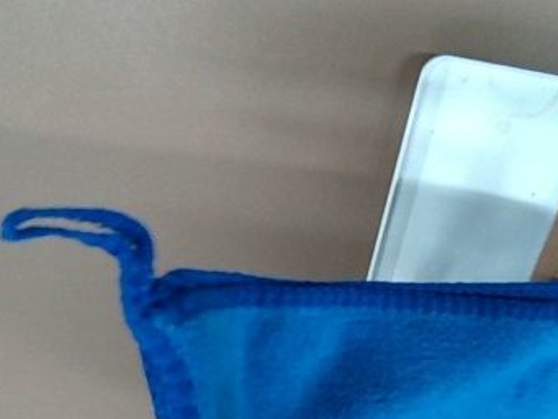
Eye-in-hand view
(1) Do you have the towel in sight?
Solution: Yes
